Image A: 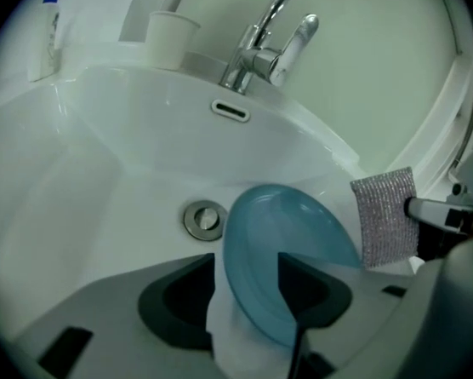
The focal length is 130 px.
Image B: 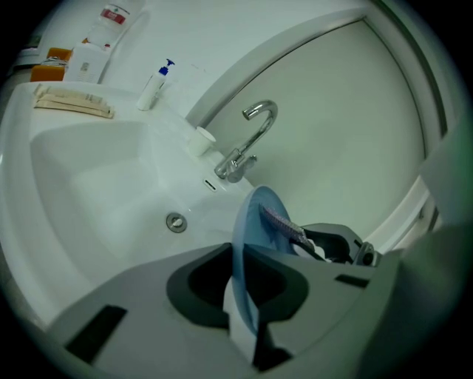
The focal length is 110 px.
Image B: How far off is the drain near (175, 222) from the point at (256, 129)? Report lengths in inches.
They're about 20.0 inches apart.
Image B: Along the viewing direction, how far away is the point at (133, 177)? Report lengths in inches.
It's about 10.2 inches away.
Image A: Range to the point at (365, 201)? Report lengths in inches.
It's about 4.3 inches away.
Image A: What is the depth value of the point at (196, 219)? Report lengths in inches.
The camera is 6.8 inches from the point at (196, 219).
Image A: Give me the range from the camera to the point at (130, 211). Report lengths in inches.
Roughly 5.4 inches from the viewpoint.
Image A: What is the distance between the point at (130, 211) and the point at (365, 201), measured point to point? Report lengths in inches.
Around 11.2 inches.
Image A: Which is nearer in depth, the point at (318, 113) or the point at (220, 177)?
The point at (220, 177), by the look of it.
